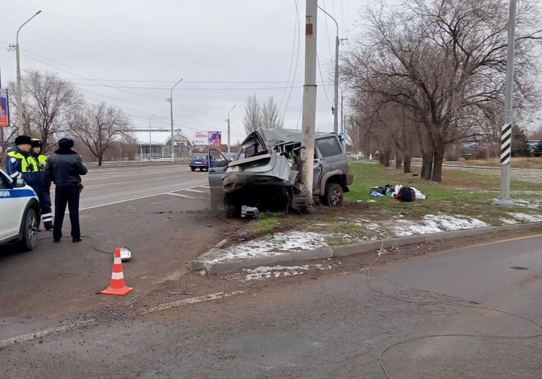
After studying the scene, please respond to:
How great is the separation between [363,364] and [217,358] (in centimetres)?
125

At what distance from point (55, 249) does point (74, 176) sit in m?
1.35

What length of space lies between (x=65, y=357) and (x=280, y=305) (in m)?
2.29

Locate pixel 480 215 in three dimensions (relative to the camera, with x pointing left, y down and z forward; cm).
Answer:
(-584, 72, 1138)

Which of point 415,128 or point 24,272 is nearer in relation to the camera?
point 24,272

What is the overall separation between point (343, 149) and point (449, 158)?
71939 mm

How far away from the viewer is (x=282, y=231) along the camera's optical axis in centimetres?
809

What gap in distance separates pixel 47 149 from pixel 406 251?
137 feet

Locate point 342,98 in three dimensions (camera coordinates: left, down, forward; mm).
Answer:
(-6041, -7665, 34562)

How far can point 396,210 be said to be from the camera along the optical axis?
11.5 m

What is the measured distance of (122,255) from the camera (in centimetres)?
638

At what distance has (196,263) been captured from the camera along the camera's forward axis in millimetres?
6027

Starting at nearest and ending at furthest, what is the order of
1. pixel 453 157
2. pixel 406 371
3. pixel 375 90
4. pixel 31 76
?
pixel 406 371 < pixel 375 90 < pixel 31 76 < pixel 453 157

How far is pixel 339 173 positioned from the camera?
1162 cm

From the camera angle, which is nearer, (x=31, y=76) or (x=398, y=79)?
(x=398, y=79)

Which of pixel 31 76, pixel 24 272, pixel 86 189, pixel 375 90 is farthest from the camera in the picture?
pixel 31 76

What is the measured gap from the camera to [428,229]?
9180 mm

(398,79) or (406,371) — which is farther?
(398,79)

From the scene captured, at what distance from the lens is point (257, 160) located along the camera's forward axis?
9.14 meters

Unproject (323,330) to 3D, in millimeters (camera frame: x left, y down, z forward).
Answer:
(-537, 1428, 4160)

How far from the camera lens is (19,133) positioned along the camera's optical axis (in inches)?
1097

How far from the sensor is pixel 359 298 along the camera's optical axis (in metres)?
5.11

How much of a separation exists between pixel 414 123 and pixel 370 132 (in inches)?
164
